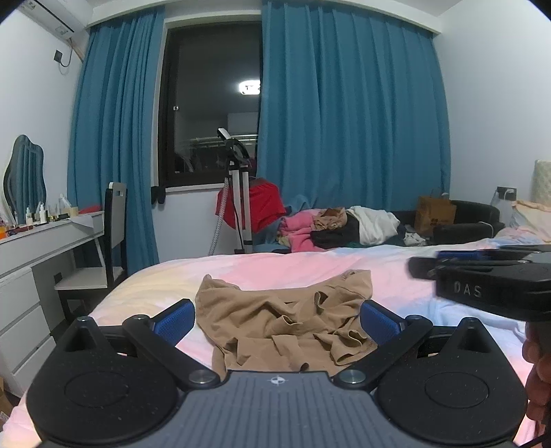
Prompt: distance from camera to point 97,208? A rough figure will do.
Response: 1.5 m

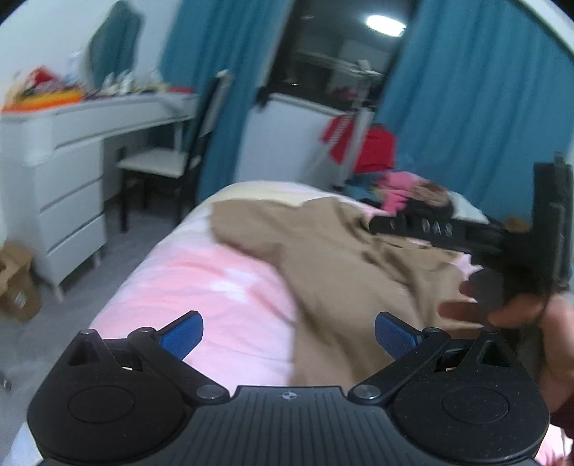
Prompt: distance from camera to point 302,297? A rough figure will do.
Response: 0.3 m

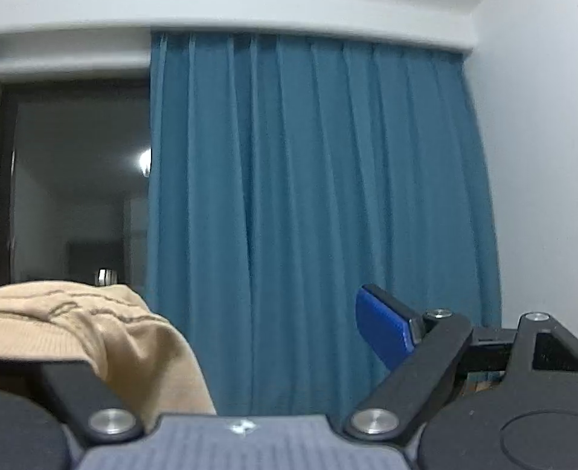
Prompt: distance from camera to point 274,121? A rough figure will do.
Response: 1.9 m

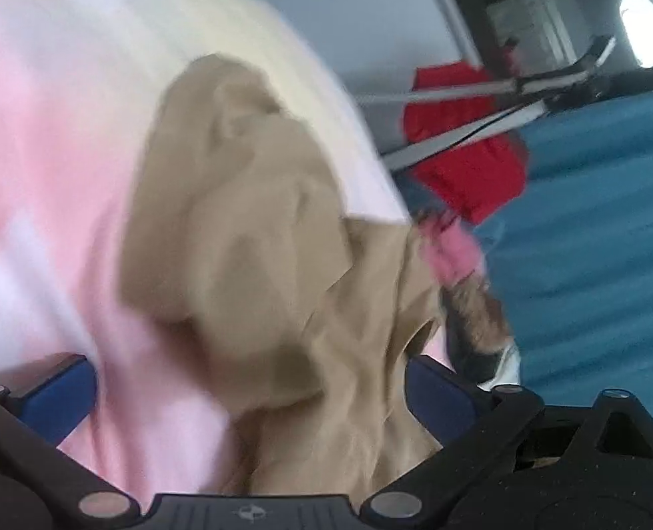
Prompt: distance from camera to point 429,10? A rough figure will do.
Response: 1.4 m

